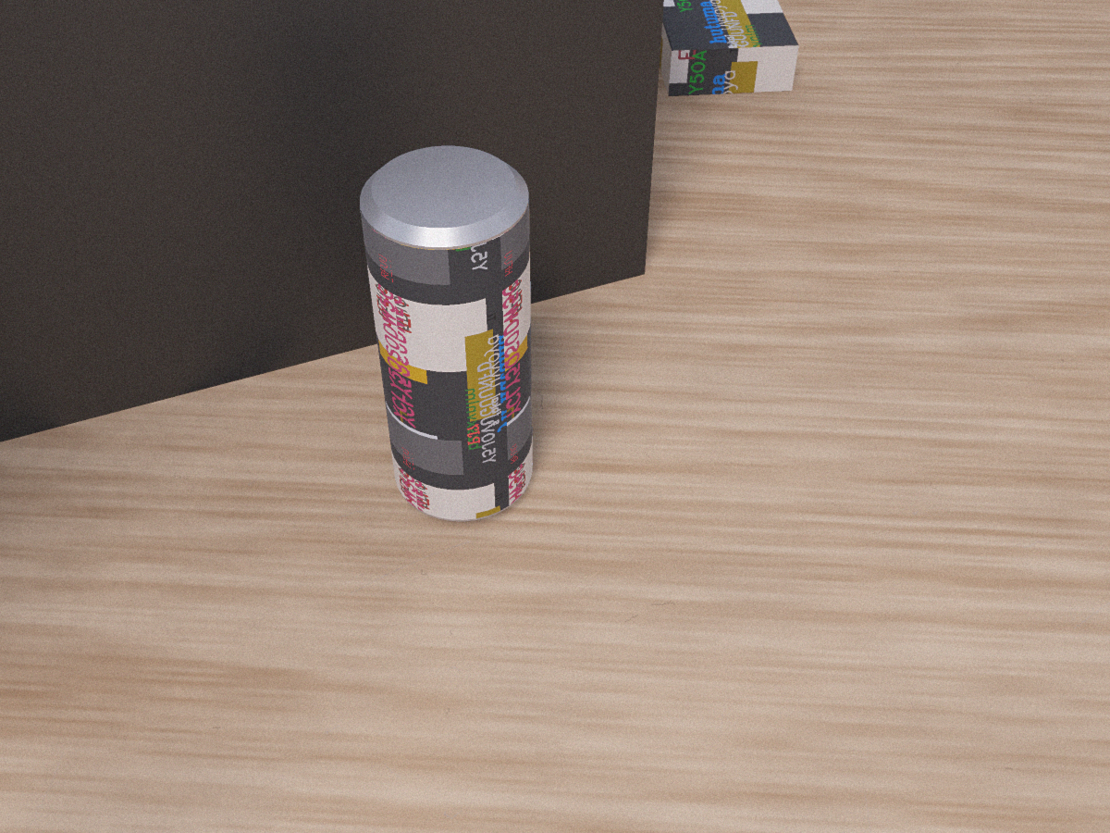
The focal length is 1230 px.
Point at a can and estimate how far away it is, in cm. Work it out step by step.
Pixel: (453, 327)
Edge pixels: (376, 335), (530, 331)
Span in pixels = √((530 − 376)² + (335 − 331)²) = 154 px
Physical span ≈ 5.1 cm
Depth = focal length × physical span / span in pixels = 1230 × 5.1 / 154 = 40.7 cm
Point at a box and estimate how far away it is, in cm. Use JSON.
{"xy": [726, 47], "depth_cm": 66.2}
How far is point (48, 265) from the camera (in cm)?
44.7
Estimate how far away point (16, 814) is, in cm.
37.7
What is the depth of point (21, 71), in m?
0.397
